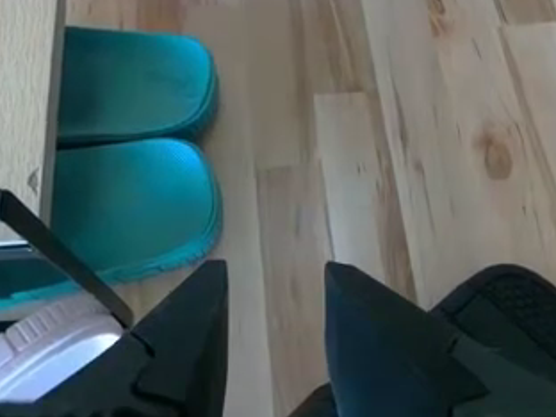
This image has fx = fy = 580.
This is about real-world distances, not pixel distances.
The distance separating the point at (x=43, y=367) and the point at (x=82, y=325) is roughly 2.6 cm.
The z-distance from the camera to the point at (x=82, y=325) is 27.2 cm.
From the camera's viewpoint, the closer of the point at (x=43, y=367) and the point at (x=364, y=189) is the point at (x=43, y=367).
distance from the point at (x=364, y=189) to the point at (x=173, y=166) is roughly 12.0 cm
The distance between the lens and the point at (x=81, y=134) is 35.0 cm.
